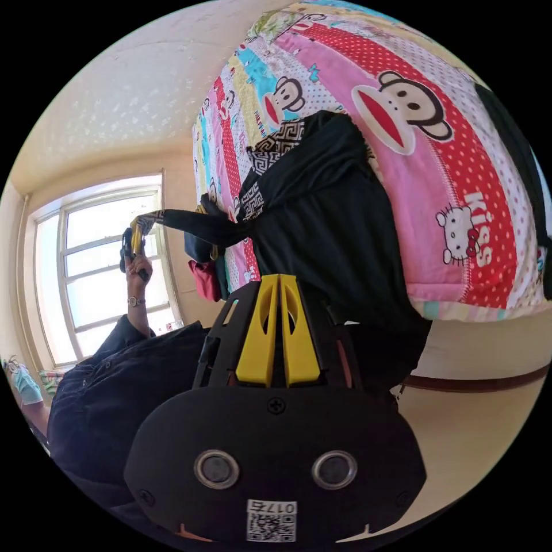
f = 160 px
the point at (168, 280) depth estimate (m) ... 1.327
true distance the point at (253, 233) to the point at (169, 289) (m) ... 1.241
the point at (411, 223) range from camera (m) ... 0.183
